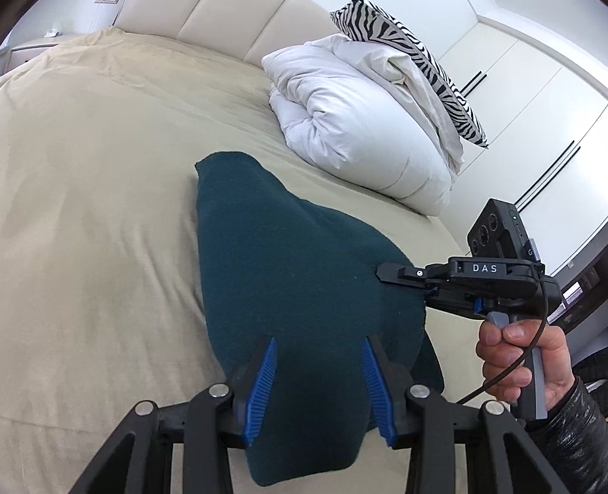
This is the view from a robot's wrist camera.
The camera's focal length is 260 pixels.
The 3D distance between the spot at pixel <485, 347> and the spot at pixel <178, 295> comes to 243 millimeters.
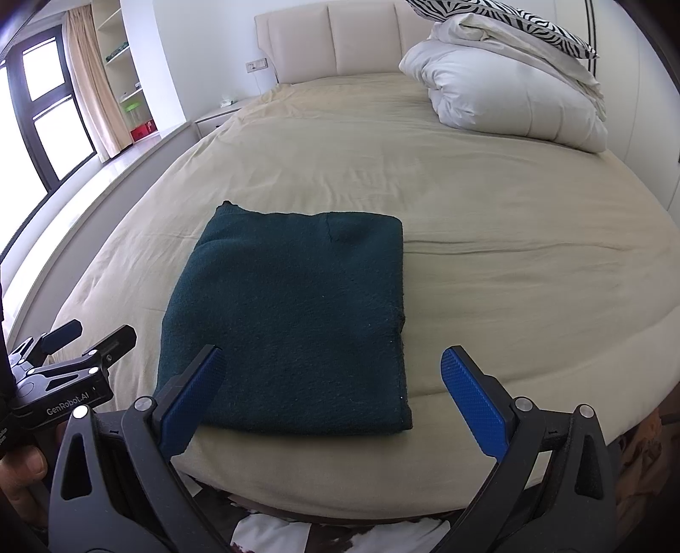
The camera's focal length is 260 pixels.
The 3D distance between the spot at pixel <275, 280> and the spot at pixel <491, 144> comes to 535 millimeters.
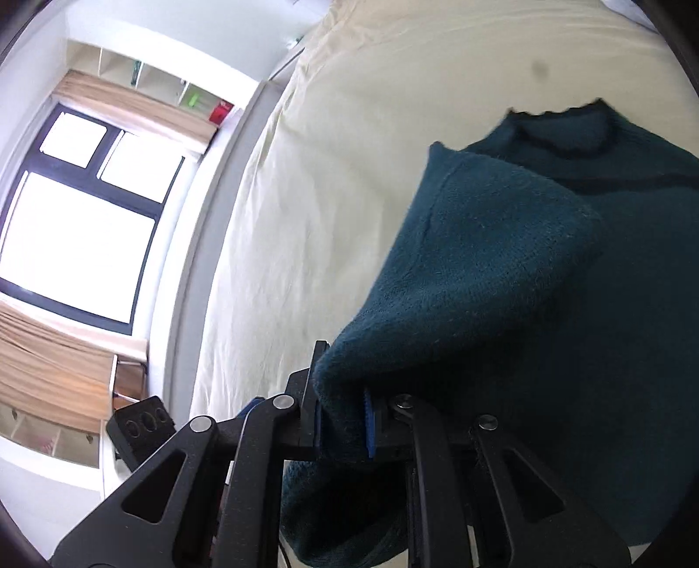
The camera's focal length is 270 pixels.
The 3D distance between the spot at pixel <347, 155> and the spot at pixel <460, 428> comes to 264 millimeters.
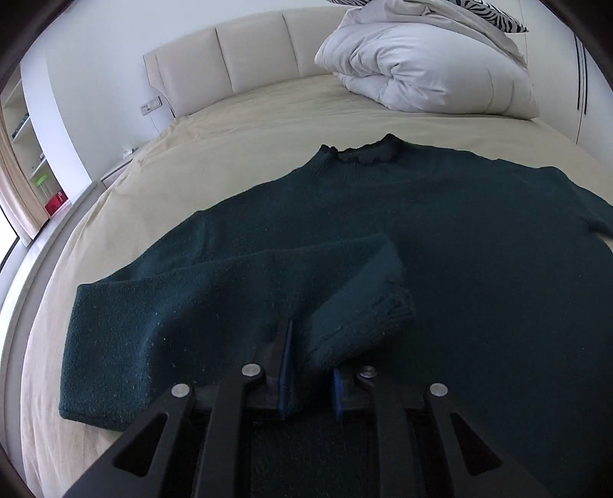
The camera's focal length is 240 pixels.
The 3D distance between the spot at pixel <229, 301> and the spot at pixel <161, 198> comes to 225 millimeters.
